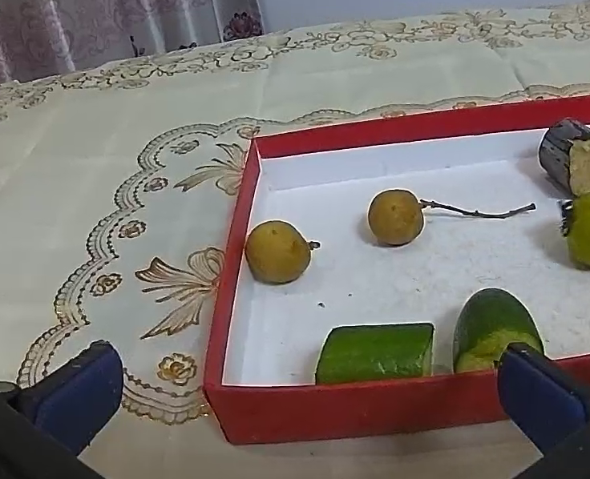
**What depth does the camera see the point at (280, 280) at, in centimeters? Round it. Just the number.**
28

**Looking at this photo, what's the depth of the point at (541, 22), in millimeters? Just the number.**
559

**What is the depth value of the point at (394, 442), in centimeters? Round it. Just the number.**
20

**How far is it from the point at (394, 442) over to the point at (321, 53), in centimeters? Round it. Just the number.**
43

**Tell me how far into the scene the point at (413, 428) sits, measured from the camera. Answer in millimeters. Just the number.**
200

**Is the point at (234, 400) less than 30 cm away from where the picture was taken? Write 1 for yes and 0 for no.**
1

